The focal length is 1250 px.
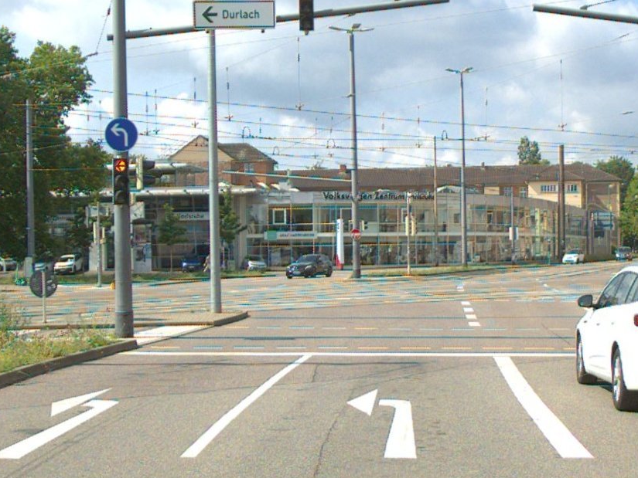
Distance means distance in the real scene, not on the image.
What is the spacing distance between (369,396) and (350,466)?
4548 mm

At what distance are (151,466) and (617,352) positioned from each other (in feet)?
19.1

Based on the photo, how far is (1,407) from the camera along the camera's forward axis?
12.5m

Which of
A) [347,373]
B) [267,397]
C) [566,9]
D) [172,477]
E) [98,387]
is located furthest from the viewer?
[566,9]

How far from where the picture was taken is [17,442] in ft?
33.2

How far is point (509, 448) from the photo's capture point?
389 inches

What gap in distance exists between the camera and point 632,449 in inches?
385

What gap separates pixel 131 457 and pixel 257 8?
14.7 metres

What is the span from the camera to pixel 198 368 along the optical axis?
16.7 metres

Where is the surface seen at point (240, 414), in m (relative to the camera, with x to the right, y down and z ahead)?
(-0.75, 1.59, 11.89)

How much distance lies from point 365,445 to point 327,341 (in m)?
12.3

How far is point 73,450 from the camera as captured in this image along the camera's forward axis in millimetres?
9680

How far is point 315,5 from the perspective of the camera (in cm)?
2281

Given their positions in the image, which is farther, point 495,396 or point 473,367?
point 473,367

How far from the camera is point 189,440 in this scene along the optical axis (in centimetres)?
1021

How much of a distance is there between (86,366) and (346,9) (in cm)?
914

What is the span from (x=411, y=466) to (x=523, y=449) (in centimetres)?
125

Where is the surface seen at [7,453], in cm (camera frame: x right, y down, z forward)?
(-236, 155, 956)

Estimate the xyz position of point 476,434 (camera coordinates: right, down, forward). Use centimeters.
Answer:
(136, 160, 1065)

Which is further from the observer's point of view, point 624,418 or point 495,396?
point 495,396

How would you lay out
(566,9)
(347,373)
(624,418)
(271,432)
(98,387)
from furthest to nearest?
(566,9), (347,373), (98,387), (624,418), (271,432)

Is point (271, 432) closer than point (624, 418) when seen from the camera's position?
Yes

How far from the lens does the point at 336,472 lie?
28.8 ft
